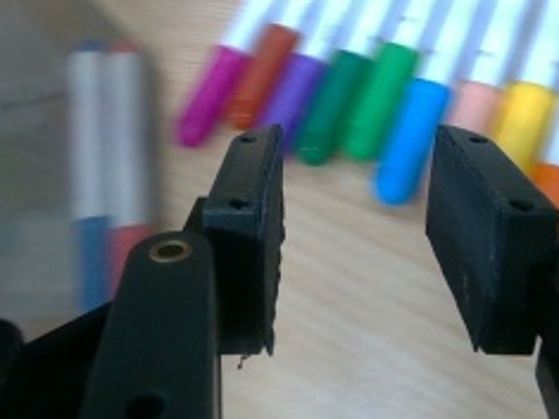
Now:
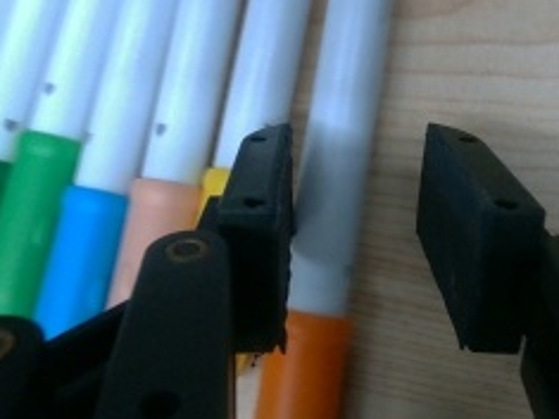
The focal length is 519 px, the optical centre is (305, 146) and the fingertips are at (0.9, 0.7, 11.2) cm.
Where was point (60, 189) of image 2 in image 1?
[406, 80]
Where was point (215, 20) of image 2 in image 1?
out of view
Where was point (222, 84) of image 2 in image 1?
[524, 30]
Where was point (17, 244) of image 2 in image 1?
[375, 107]
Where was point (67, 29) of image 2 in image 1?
out of view
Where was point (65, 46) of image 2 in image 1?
out of view
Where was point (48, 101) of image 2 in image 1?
[405, 26]
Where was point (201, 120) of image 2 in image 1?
[509, 50]
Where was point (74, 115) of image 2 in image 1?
[419, 37]
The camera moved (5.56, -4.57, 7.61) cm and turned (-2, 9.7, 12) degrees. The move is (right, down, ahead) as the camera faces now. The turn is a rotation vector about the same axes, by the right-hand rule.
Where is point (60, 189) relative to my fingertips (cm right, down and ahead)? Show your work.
Match in image 1: (406, 80)
Lens distortion: small
With the camera's turn undone = (406, 80) rotated by (2, -9.7, -12) degrees = (300, 53)
Disparity in x = 300 − 60 = 240 px
Pixels from centre = 300 − 305 = -5 px
Depth = (focal length × move right − pixels from centre × move ahead) / disparity = (519 × 5.56 − (-5) × 7.61) / 240 = (2885.64 − (-38.05)) / 240 = 2923.69 / 240 = 12.2 cm
Right of the camera = (x − centre x) × depth / focal length = (60 − 305) × 12.2 / 519 = -5.8 cm
Down from the camera = (y − centre y) × depth / focal length = (189 − 146) × 12.2 / 519 = 1.0 cm
Offset = (right, down, depth) − fingertips = (-5.8, 1.0, 12.2) − (0.9, 0.7, 11.2) = (-6.7, 0.3, 1.0) cm
Would closing now pinch that exact spot? no
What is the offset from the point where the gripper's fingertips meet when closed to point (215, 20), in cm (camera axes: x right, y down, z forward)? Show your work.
Match in image 1: out of view, so can't triangulate
Depth ≈ 12.2 cm
Right of the camera = (x − centre x) × depth / focal length = (215 − 305) × 12.2 / 519 = -2.1 cm
Down from the camera = (y − centre y) × depth / focal length = (20 − 146) × 12.2 / 519 = -3.0 cm
Offset = (right, down, depth) − fingertips = (-2.1, -3.0, 12.2) − (0.9, 0.7, 11.2) = (-3.0, -3.7, 1.0) cm
Would closing now pinch that exact spot? no
